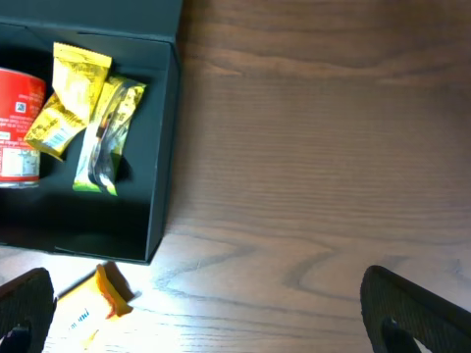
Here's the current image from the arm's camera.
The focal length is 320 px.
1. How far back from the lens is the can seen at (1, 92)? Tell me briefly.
About 26.3 centimeters.
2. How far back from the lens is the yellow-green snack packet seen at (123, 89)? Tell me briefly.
About 29.7 centimeters.
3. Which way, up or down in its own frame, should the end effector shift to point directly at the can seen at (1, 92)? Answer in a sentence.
In gripper coordinates, pointing straight at the can seen at (1, 92) requires the gripper to move up.
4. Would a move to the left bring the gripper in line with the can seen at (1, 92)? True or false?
true
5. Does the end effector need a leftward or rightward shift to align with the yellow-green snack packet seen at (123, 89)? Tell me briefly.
Left, no doubt.
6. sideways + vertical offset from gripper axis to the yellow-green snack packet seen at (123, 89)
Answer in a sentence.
Move the gripper 7.5 centimeters to the left and 2.1 centimeters up.
